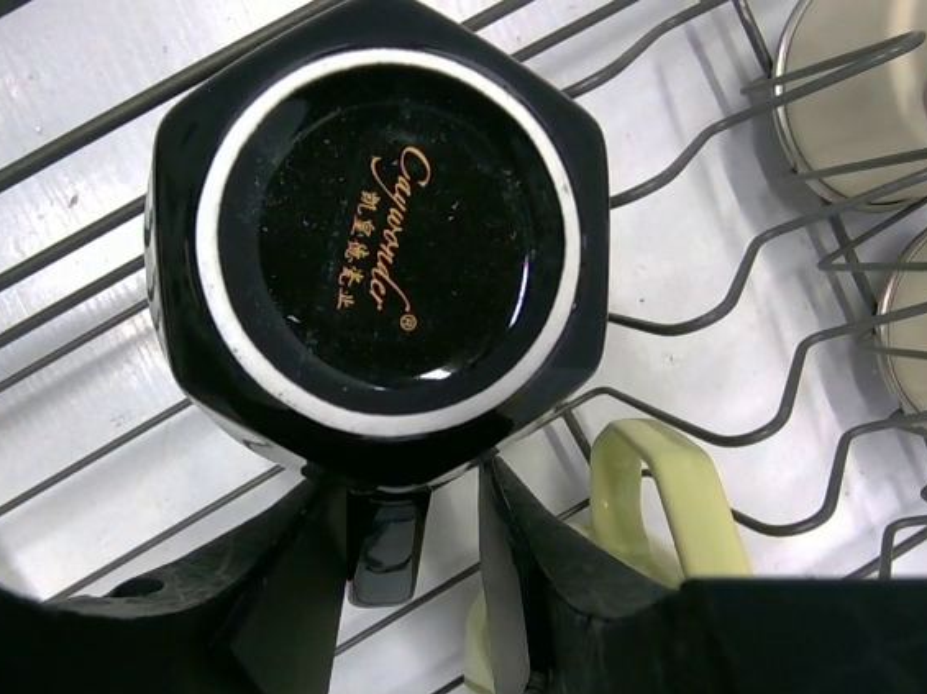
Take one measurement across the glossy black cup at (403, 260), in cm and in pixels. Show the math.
Real size: about 6.3 cm
Opposite edges: (211, 416), (586, 114)
Size in the image = sqrt((586 - 211)^2 + (416 - 114)^2) = 481 px
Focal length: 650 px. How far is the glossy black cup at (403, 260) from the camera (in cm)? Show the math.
Distance from the camera = focal length * real size / size in the image = 650 * 6.3 / 481 = 8.5 cm
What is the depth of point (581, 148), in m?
0.086
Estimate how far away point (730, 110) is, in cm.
22.2
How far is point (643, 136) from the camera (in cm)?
21.9
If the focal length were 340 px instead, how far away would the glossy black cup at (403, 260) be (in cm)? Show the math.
Distance from the camera = focal length * real size / size in the image = 340 * 6.3 / 481 = 4.5 cm
